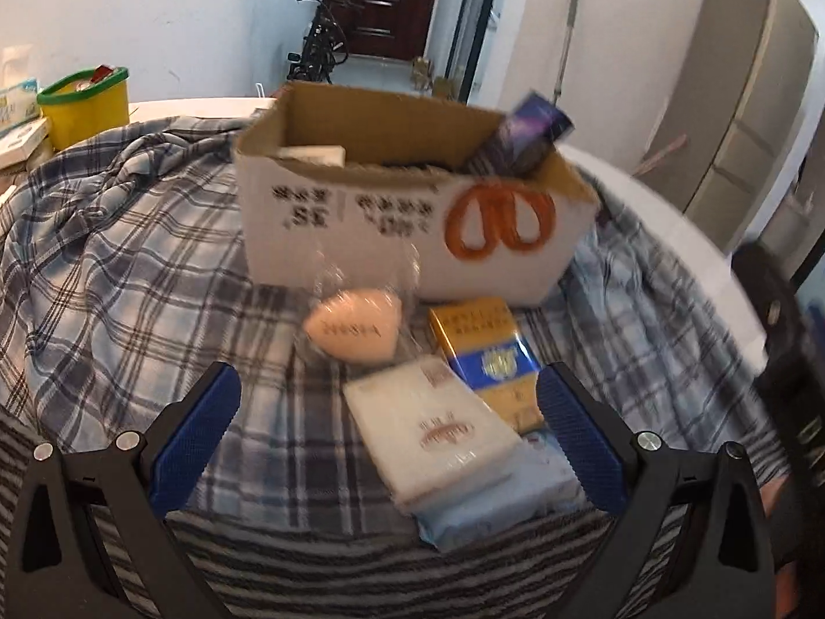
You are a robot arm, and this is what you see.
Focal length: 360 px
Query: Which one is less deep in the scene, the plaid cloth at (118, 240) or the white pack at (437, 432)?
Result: the white pack
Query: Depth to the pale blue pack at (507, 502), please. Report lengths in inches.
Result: 4.6in
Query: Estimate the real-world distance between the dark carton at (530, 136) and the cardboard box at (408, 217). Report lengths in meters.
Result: 0.128m
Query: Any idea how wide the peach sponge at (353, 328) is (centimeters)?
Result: 5.0cm
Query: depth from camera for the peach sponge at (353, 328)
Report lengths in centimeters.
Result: 17.5cm
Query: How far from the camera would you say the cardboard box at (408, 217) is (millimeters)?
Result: 192mm
